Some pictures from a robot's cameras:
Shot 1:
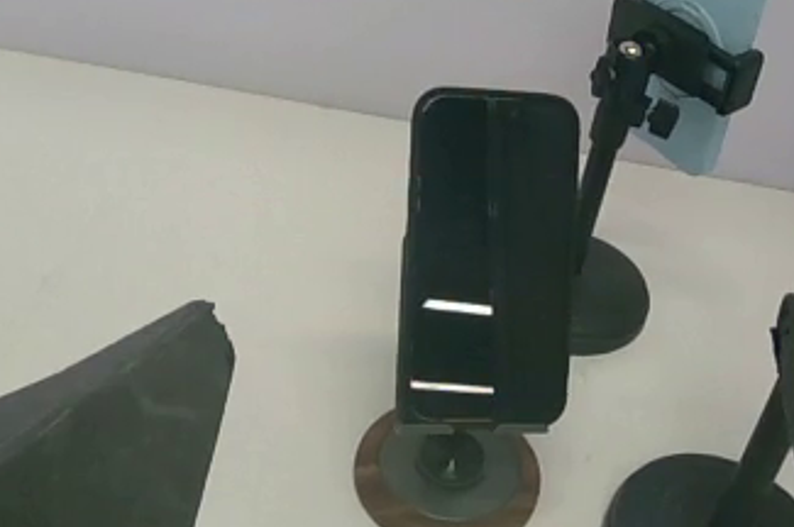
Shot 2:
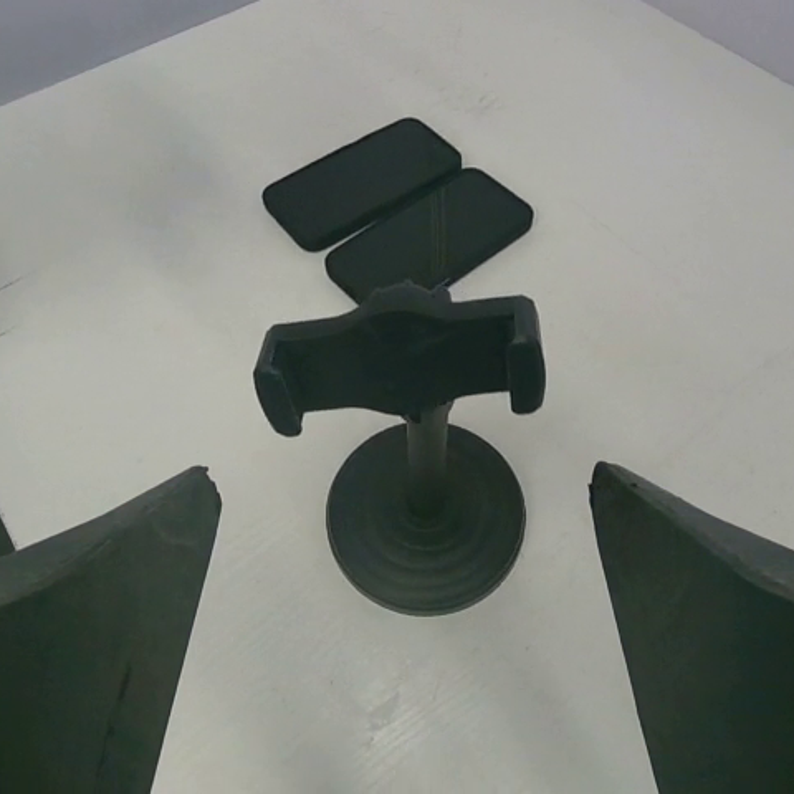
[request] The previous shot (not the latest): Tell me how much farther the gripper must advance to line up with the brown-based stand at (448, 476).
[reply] Roughly 4.3 inches.
